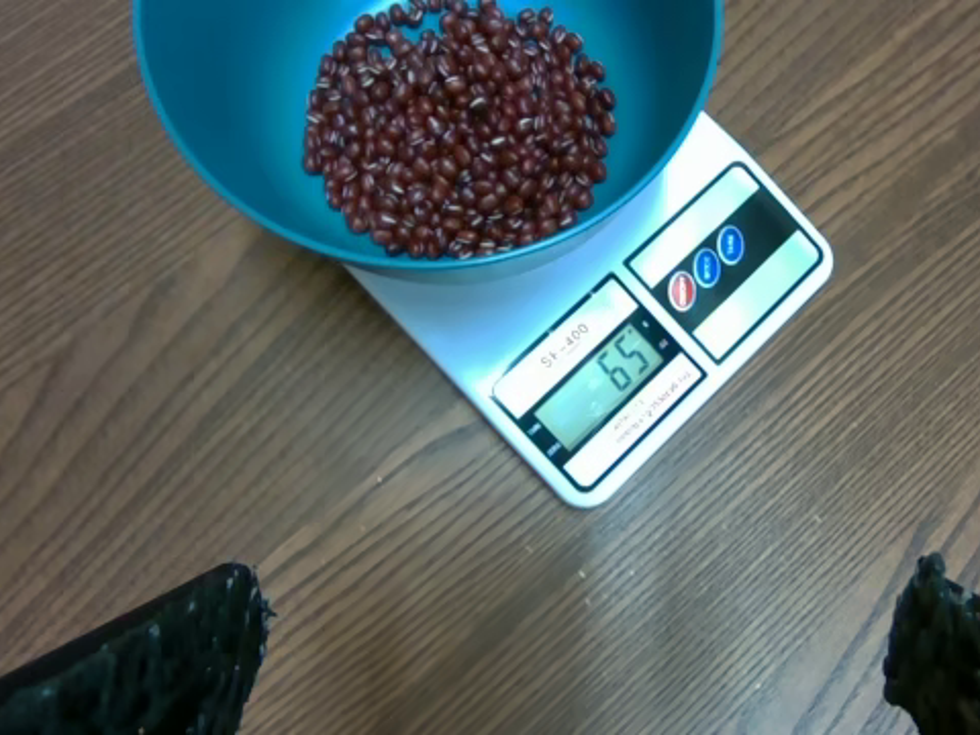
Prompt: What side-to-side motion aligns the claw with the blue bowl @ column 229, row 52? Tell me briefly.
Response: About 116 millimeters left, I think.

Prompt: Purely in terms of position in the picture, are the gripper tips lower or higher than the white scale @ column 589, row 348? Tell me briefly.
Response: In the picture, the gripper tips appear lower than the white scale @ column 589, row 348.

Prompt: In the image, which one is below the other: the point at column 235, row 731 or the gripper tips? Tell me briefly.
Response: The point at column 235, row 731 appears below the gripper tips in the image.

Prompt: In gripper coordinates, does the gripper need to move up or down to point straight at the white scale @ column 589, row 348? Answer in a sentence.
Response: It's down.

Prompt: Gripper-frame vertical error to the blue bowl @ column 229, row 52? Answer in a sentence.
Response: The gripper should go 71 millimeters up.

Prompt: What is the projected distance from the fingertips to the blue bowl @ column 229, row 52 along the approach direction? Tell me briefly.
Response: 166 millimeters or so.

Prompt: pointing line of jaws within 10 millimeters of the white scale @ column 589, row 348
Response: no

